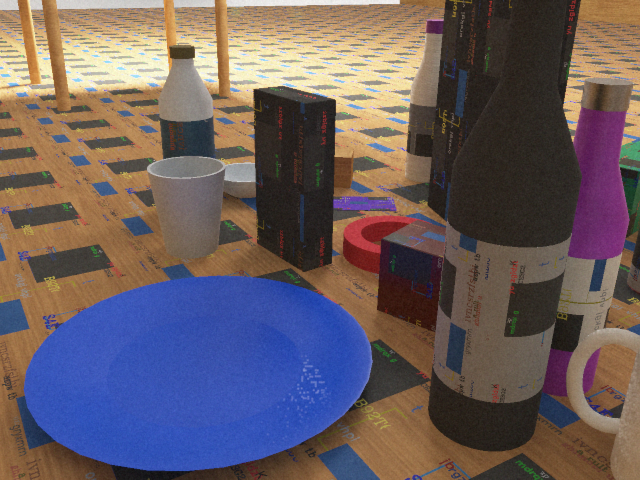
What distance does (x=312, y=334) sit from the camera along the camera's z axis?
543mm

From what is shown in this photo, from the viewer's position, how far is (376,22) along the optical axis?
149.35 inches

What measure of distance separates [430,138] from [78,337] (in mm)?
595

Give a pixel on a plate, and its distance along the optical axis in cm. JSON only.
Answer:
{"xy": [198, 373], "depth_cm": 49.7}

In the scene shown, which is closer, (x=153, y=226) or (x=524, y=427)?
(x=524, y=427)

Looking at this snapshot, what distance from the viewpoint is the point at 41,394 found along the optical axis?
0.451m

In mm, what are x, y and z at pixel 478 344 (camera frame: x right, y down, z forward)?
(100, 66, 400)

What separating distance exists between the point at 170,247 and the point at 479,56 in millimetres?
399

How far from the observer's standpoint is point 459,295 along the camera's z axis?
0.399 metres

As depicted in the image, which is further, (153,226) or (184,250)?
(153,226)

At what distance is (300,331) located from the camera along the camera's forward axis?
0.550m

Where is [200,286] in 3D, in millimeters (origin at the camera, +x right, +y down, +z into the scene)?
(-114, 45, 609)

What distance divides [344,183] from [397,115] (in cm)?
52.4

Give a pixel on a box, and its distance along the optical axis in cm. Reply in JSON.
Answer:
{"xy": [295, 174], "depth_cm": 64.2}

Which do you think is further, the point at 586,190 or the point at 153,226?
the point at 153,226

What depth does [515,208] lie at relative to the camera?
360 mm

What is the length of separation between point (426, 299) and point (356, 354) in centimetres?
9.4

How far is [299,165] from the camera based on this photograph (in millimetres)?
633

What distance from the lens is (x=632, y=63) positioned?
2.263 meters
